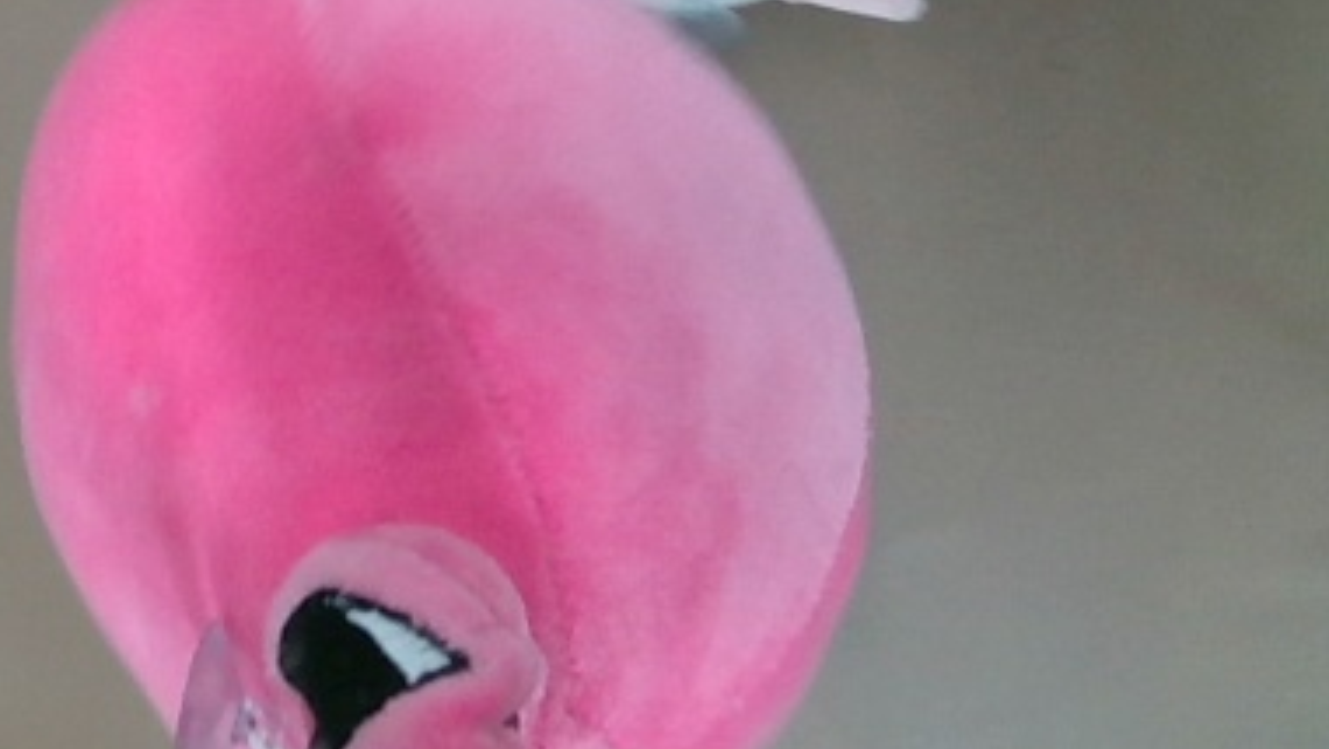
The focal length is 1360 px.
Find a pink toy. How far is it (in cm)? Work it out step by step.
Location: (438, 344)
Edges: (106, 633), (836, 262)
Apparent size = √((836 − 106)² + (633 − 262)²) = 819 px
Actual size ≈ 11.3 cm
Distance from the camera = focal length × actual size ÷ apparent size = 1360 × 11.3 ÷ 819 = 18.8 cm
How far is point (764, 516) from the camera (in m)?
0.181
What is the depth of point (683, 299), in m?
0.192
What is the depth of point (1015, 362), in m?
0.701
